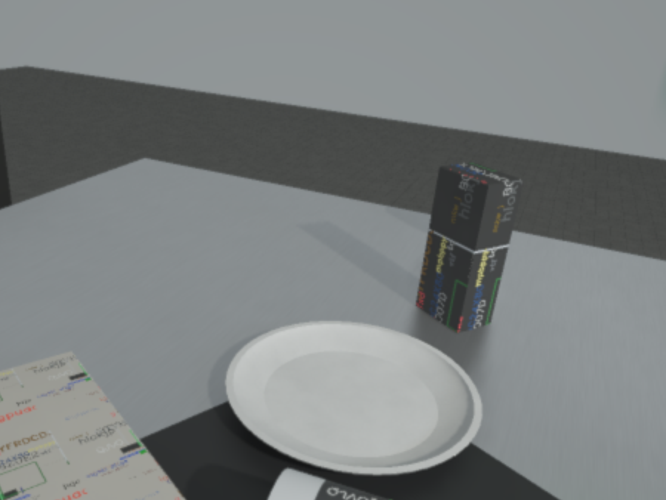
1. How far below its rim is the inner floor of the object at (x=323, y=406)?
9 millimetres
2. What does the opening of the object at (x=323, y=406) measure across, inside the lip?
126 millimetres
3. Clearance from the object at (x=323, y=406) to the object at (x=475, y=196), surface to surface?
46 millimetres
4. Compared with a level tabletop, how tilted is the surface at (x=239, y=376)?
34 degrees
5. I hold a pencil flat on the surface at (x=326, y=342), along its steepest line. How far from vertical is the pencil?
68 degrees
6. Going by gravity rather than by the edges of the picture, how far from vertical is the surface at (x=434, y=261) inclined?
0 degrees
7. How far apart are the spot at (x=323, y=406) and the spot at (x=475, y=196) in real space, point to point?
158 millimetres
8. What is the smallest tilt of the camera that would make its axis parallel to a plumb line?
67 degrees
